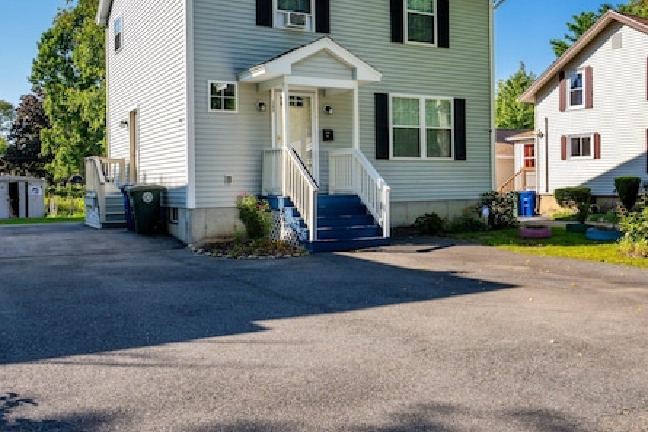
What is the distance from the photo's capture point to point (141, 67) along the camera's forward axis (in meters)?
14.4

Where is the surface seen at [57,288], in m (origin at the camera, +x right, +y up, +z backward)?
(-3.37, -0.92, -7.49)

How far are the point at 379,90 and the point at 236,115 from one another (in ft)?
11.4

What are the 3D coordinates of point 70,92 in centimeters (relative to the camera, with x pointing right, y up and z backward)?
(-1334, 652, -3058)

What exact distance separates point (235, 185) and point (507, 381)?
8789mm

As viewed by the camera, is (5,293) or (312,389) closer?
(312,389)

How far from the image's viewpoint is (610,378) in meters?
4.06

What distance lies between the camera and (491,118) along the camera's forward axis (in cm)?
1521

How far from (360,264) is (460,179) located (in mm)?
6289

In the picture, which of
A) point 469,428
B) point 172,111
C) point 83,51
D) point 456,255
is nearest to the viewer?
point 469,428

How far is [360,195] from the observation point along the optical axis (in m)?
12.2

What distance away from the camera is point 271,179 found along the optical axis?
1208cm

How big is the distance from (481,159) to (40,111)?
32.4 metres

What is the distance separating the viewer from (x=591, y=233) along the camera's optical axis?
12.3 m

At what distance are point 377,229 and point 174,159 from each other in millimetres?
4545

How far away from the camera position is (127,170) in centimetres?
1573

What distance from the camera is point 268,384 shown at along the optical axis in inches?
156

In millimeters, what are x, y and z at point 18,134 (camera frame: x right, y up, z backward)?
(-20134, 5381, -38394)

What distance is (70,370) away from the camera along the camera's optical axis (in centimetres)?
430

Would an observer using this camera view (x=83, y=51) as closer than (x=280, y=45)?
No

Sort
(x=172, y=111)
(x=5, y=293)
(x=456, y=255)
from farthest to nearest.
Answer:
(x=172, y=111) → (x=456, y=255) → (x=5, y=293)

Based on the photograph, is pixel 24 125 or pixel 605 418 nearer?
pixel 605 418

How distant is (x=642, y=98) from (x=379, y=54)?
12498mm
